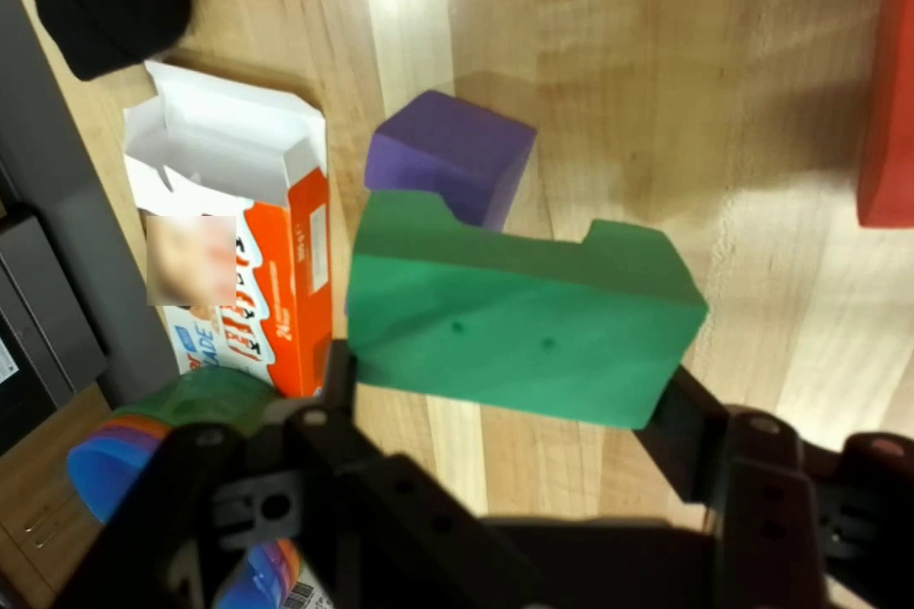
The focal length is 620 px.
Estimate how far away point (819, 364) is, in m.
0.188
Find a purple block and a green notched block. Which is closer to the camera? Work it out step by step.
Purple block: pixel (449, 151), depth ≈ 16.6 cm
Green notched block: pixel (529, 324), depth ≈ 13.5 cm
Compare the depths: 13.5 < 16.6
Closer to the camera: green notched block
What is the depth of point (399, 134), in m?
0.169
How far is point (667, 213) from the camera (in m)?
0.185
